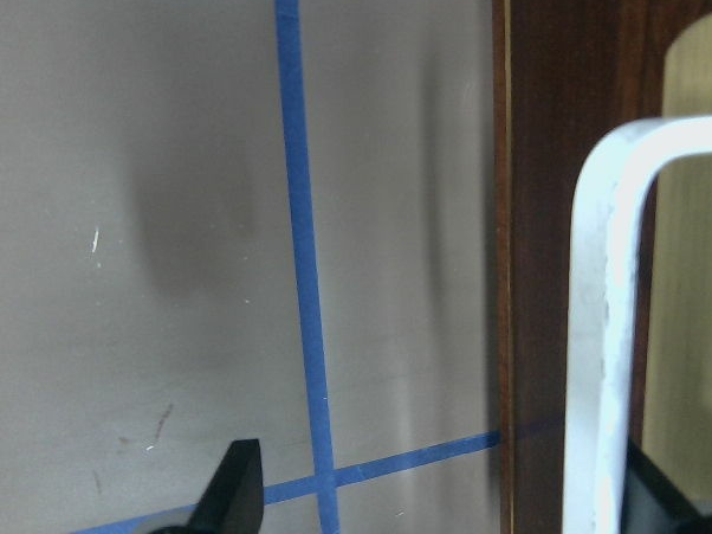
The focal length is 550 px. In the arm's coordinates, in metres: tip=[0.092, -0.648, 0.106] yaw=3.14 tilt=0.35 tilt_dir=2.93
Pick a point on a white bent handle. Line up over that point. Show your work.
White bent handle: pixel (623, 163)
Going straight down, the gripper lands at: (329, 332)
Offset right in the picture ≈ 0.029 m
Offset up in the picture ≈ 0.082 m
Picture right, in the arm's axes = (cos(yaw), sin(yaw)) = (cos(3.14), sin(3.14)) = (-1.000, 0.002)
Picture up, in the arm's axes = (-sin(yaw), cos(yaw)) = (-0.002, -1.000)
Move = offset right × picture right + offset up × picture up = 0.029 × (-1.000, 0.002) + 0.082 × (-0.002, -1.000) = (-0.029, -0.082) m
Goal = tip + move = (0.092, -0.648) + (-0.029, -0.082) = (0.063, -0.730) m
Distance to move = √((-0.029)² + (-0.082)²) = 0.087 m
Already lined up (within 0.02 m)? 0.087 ≥ 0.02, so no
